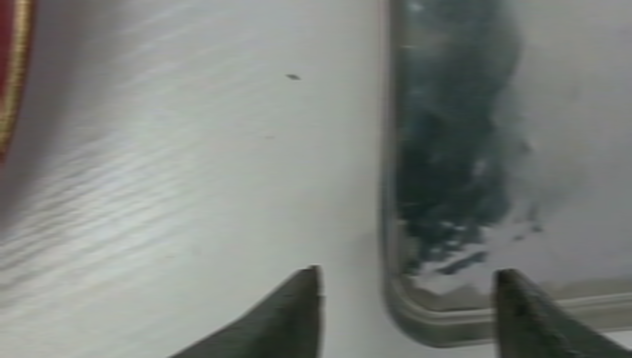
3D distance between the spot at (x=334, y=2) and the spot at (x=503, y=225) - 3.1 in
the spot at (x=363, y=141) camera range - 6.7 in
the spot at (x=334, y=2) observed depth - 6.3 in
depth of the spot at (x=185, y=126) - 6.5 in
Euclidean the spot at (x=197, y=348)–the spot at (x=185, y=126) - 3.1 in
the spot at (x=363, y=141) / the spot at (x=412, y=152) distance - 0.5 in
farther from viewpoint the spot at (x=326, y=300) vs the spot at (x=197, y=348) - The spot at (x=326, y=300)
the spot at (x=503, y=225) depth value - 7.0 in
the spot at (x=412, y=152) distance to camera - 6.7 in
